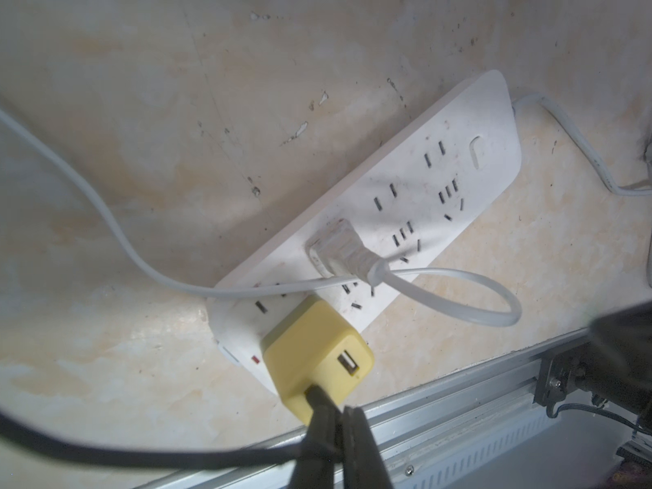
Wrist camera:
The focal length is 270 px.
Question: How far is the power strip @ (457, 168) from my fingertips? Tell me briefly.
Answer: I'd put it at 154 millimetres.

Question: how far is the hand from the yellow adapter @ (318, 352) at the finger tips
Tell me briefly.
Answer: approx 26 millimetres

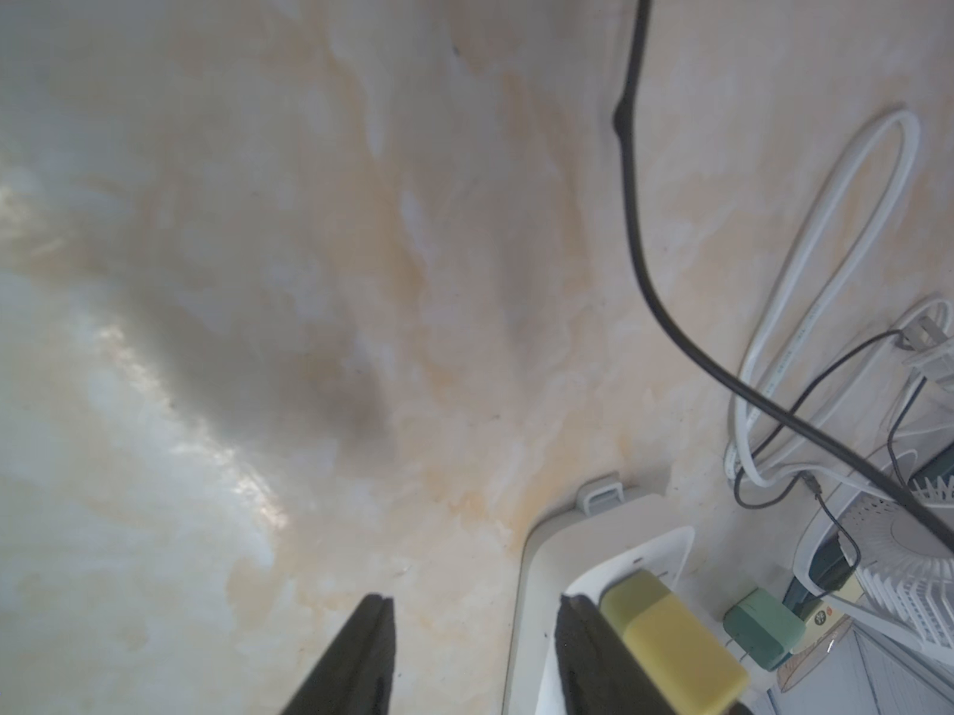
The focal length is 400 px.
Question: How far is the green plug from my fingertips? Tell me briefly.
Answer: I'd put it at 368 millimetres.

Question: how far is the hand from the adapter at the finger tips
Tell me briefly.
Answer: approx 106 millimetres

